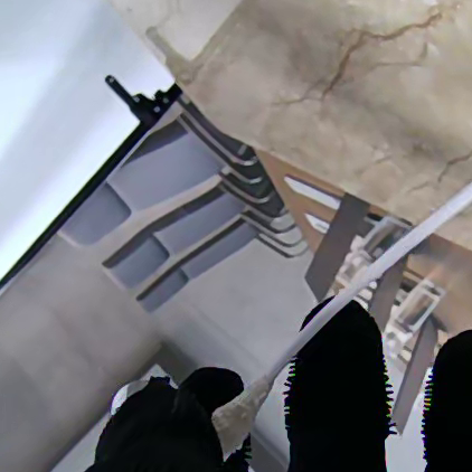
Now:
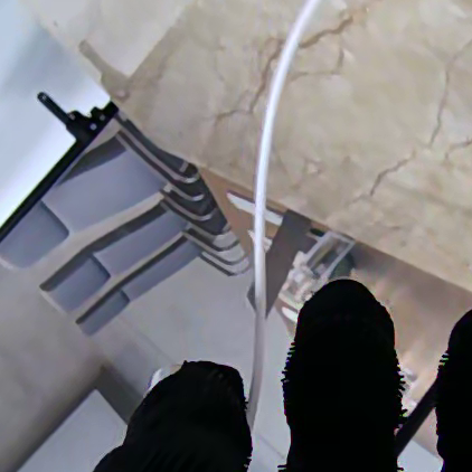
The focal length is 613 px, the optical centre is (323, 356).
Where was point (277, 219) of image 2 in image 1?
[335, 203]
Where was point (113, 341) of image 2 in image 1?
[173, 318]
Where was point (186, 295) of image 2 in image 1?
[244, 276]
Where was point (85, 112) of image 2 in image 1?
[149, 95]
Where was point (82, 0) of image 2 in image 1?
out of view
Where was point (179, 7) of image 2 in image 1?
out of view
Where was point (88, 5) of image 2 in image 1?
out of view
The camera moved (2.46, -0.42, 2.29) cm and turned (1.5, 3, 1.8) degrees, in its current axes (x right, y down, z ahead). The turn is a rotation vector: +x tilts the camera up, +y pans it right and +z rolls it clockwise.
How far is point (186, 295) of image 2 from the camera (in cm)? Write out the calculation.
Match in image 1: (244, 276)
Lens distortion: small
With the camera's turn undone = (244, 276) rotated by (-1.5, -3, -1.8) degrees = (209, 295)
Disparity in x = 209 - 186 = 23 px
Pixels from centre = 209 - 323 = -114 px
Depth = (focal length × move right - pixels from centre × move ahead) / disparity = (613 × 2.46 - (-114) × 2.29) / 23 = (1507.98 - (-261.06)) / 23 = 1769.04 / 23 = 76.9 cm
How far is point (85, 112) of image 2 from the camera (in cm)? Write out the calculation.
Match in image 1: (149, 95)
Lens distortion: small
With the camera's turn undone = (149, 95) rotated by (-1.5, -3, -1.8) degrees = (108, 116)
Disparity in x = 108 - 85 = 23 px
Pixels from centre = 108 - 323 = -215 px
Depth = (focal length × move right - pixels from centre × move ahead) / disparity = (613 × 2.46 - (-215) × 2.29) / 23 = (1507.98 - (-492.35)) / 23 = 2000.33 / 23 = 87.0 cm
